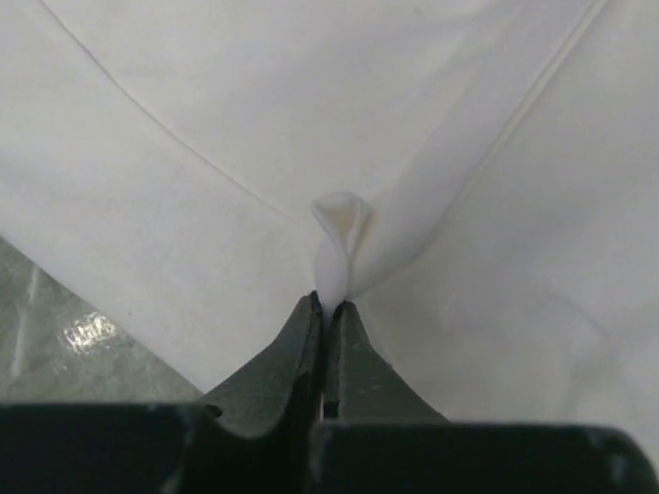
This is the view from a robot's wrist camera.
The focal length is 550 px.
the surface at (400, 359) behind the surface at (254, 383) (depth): 12 centimetres
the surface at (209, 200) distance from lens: 22 centimetres
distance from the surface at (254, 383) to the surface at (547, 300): 15 centimetres
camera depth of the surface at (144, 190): 21 centimetres
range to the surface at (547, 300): 21 centimetres
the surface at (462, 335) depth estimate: 21 centimetres
